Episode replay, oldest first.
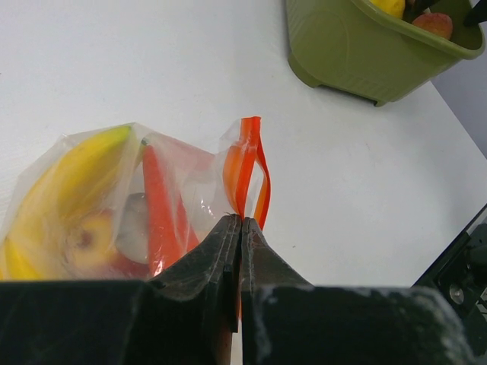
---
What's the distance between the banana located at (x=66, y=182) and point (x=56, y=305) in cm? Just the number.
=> 31.5
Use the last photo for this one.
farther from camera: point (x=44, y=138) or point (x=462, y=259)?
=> point (x=462, y=259)
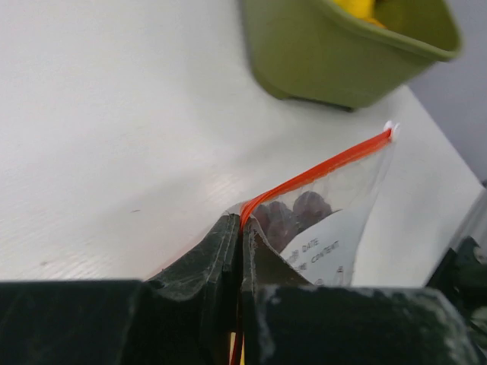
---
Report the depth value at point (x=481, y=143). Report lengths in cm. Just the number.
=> 66.6
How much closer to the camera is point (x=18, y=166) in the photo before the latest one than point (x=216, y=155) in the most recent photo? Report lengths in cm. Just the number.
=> 7.3
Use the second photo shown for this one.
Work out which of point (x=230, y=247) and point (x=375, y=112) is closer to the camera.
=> point (x=230, y=247)
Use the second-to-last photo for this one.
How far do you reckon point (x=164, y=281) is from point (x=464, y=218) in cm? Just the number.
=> 65.7
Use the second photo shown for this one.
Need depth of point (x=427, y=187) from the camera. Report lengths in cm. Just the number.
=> 56.8
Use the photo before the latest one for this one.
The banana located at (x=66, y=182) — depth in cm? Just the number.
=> 31.2
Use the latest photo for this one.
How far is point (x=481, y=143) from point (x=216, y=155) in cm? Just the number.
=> 58.9
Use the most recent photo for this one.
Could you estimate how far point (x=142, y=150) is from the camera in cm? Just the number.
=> 37.0
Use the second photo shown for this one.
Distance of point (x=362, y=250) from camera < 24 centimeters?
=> no
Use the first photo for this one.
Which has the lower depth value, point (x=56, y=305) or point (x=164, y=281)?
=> point (x=56, y=305)
